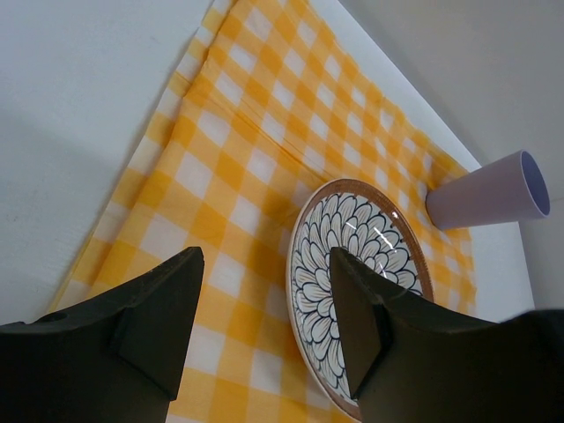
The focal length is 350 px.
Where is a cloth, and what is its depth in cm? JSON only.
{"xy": [280, 118], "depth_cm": 32.4}
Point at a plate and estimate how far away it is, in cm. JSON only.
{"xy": [347, 213], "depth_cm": 33.7}
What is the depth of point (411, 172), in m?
0.48
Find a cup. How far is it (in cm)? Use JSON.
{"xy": [504, 191], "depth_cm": 40.7}
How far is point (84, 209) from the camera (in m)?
0.20
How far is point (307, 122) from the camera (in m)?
0.35
